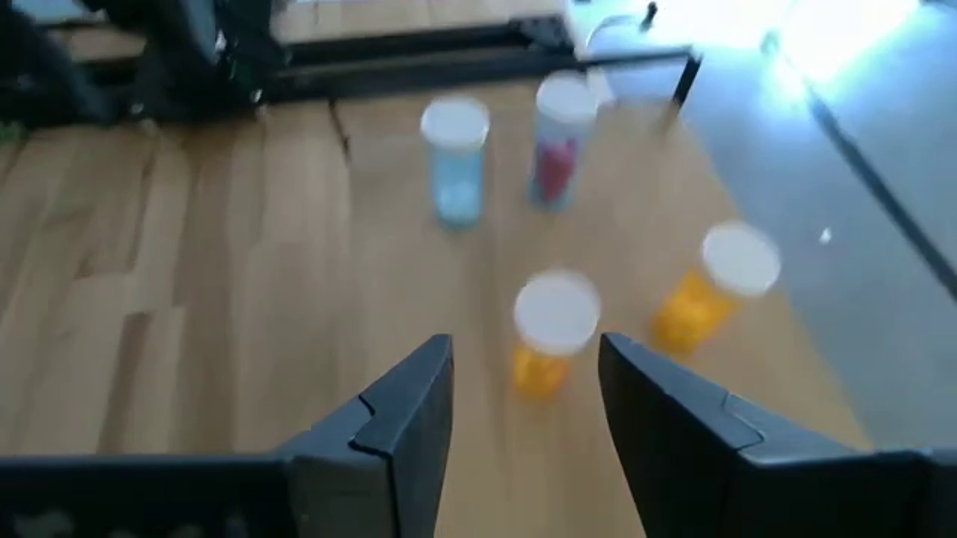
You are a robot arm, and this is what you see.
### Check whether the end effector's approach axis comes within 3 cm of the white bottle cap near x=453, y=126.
no

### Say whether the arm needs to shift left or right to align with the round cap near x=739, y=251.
Hmm, right.

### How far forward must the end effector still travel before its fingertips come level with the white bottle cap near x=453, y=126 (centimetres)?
The white bottle cap near x=453, y=126 is 10.4 cm ahead.

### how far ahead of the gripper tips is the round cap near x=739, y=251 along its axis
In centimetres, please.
About 5.9 cm along the axis.

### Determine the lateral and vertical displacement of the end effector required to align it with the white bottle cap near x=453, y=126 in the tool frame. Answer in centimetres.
Move the gripper 2.4 cm left and 4.1 cm up.

